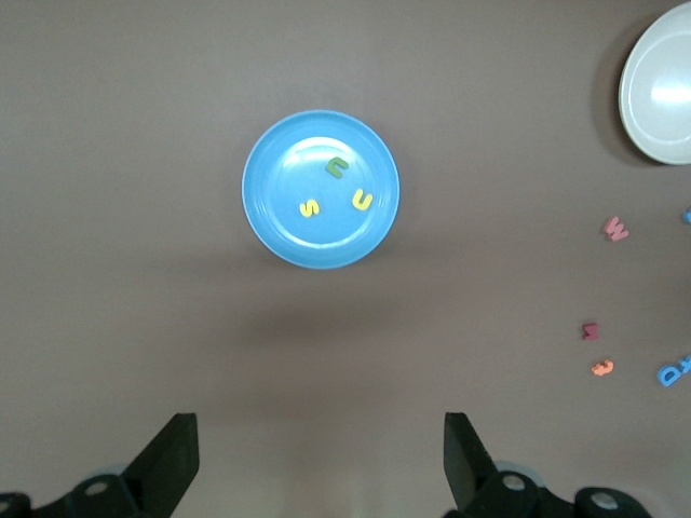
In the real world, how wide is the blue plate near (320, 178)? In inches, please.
7.8
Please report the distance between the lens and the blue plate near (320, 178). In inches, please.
21.3
